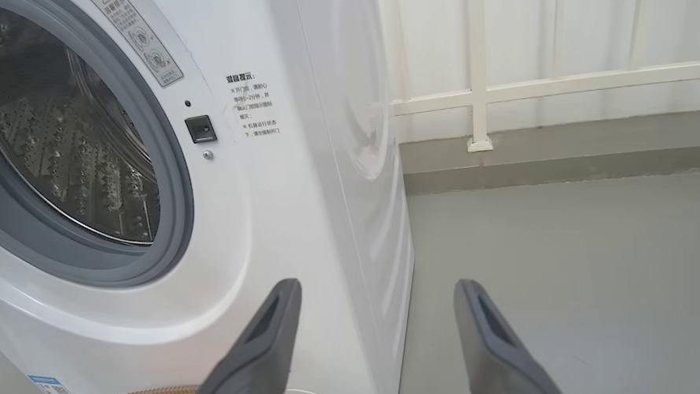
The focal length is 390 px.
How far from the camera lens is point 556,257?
70.4 cm

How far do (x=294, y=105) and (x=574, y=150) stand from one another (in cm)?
85.6

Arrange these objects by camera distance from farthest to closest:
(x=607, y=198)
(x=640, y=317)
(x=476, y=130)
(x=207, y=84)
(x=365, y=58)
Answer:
(x=476, y=130)
(x=607, y=198)
(x=640, y=317)
(x=365, y=58)
(x=207, y=84)

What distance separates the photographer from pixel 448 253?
77.0 centimetres

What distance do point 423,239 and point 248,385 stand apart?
785mm

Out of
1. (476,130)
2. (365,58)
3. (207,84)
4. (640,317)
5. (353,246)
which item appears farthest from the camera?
(476,130)

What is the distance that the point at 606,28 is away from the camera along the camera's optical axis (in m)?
0.864

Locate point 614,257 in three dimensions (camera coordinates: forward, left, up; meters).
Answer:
(0.672, -0.489, -0.110)

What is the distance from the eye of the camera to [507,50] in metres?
0.918

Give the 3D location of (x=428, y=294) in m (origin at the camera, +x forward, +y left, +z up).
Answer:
(0.681, -0.146, -0.178)

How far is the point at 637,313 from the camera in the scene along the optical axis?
0.550 metres

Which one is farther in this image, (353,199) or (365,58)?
(365,58)

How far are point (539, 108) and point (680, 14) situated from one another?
13.59 inches

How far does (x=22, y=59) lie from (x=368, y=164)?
0.457 m

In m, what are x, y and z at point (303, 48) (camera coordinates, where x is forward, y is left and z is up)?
(0.291, 0.033, 0.108)

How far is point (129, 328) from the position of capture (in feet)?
1.521

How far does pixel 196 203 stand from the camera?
0.356 meters

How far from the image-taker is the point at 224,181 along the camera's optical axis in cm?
33.6

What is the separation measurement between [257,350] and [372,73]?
0.459m

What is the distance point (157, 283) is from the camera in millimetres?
421

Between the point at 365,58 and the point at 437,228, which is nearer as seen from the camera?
the point at 365,58

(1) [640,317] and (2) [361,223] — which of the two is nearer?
(2) [361,223]

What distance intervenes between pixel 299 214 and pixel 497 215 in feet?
2.154
